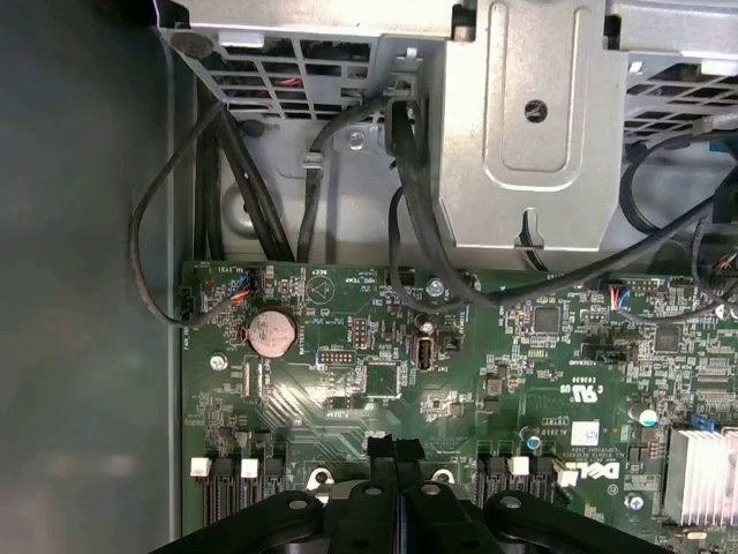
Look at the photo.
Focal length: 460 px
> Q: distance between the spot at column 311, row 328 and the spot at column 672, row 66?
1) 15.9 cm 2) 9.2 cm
1
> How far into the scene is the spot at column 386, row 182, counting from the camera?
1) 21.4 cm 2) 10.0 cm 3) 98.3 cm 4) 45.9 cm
1
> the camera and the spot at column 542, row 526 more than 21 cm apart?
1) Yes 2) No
2
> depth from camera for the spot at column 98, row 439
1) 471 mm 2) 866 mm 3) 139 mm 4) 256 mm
3
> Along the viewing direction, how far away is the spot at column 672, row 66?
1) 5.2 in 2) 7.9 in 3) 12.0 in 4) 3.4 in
1
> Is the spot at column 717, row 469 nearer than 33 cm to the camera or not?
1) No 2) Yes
2
